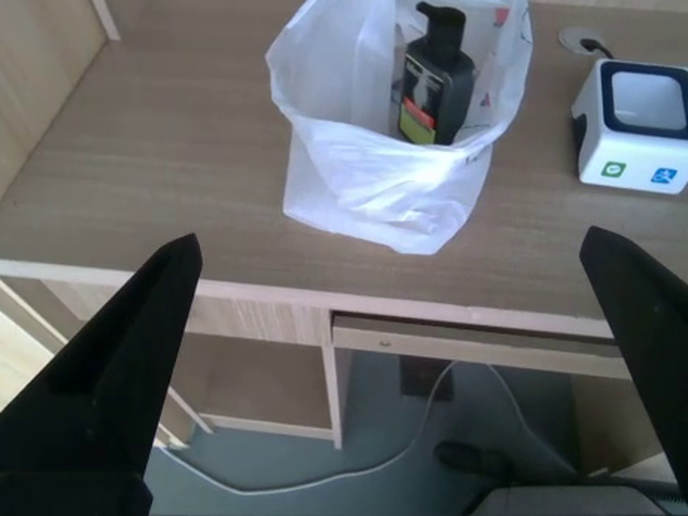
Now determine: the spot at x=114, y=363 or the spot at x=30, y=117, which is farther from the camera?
spot at x=30, y=117
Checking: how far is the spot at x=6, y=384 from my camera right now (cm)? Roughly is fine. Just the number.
66
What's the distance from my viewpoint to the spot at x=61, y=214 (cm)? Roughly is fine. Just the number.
44
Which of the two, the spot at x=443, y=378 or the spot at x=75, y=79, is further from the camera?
spot at x=443, y=378
